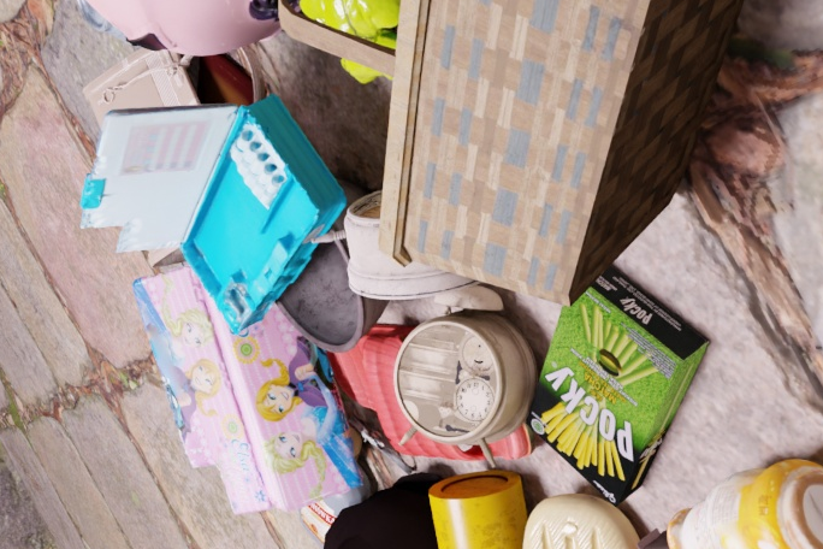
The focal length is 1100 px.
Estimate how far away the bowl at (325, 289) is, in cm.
83.3
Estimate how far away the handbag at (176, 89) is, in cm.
92.3
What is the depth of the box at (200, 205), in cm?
79.9
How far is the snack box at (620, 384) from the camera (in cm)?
67.5
